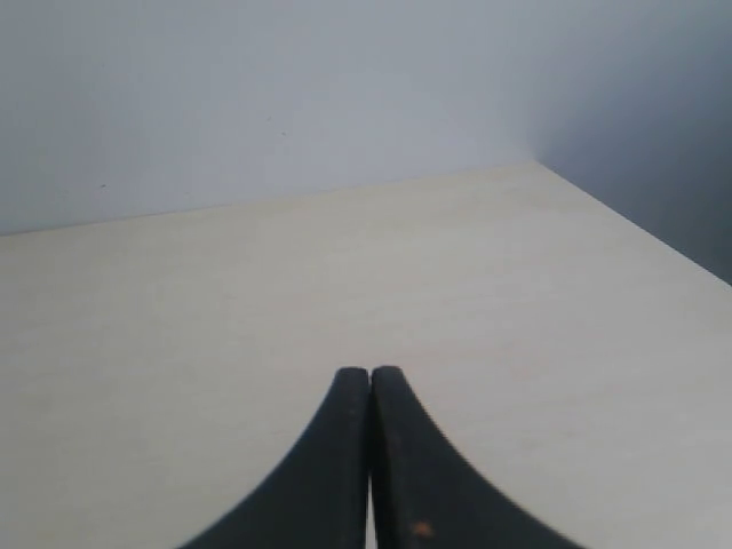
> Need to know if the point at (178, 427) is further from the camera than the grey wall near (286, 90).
no
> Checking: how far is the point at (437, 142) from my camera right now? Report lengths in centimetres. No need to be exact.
Estimated at 69 cm.
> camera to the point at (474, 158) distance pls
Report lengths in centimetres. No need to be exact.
72 cm or so.
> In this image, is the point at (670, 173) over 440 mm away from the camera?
yes
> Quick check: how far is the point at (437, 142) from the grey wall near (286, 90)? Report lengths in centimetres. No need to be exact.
My estimate is 20 cm.
